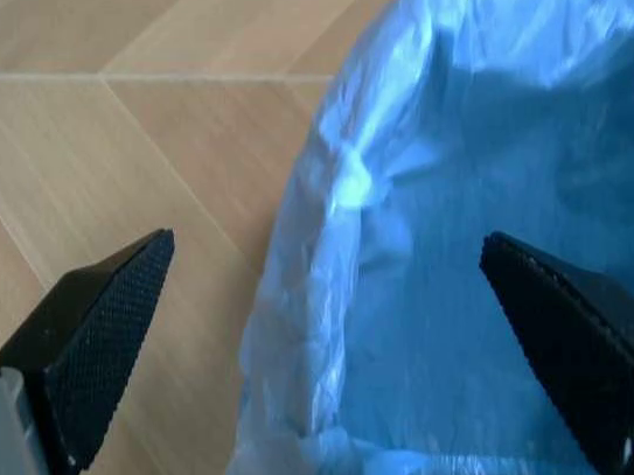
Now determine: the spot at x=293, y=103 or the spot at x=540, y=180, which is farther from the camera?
the spot at x=293, y=103

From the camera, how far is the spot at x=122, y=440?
11.7in

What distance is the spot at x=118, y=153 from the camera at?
14.8in

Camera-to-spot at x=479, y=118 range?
6.7in

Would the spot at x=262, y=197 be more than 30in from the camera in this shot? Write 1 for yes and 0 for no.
0

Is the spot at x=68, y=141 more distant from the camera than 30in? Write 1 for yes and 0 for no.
0

